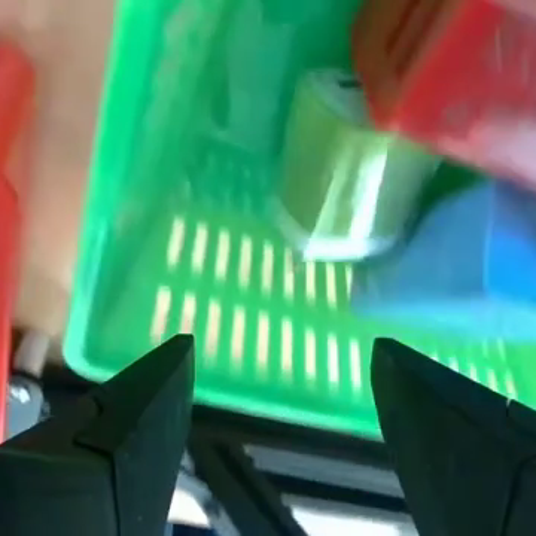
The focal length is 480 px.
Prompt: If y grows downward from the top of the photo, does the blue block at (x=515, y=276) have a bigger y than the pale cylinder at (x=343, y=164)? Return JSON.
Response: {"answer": "yes"}

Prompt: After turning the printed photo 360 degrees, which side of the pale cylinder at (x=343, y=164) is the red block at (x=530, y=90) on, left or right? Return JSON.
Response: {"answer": "right"}

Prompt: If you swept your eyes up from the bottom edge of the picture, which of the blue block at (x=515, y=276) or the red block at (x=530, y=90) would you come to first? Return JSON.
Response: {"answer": "the blue block"}

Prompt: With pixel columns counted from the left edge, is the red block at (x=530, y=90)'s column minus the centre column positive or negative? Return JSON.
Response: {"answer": "positive"}

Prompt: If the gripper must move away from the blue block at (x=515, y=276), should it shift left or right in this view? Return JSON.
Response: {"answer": "left"}

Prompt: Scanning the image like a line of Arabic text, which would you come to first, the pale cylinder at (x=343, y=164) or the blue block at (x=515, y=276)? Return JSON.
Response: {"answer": "the blue block"}

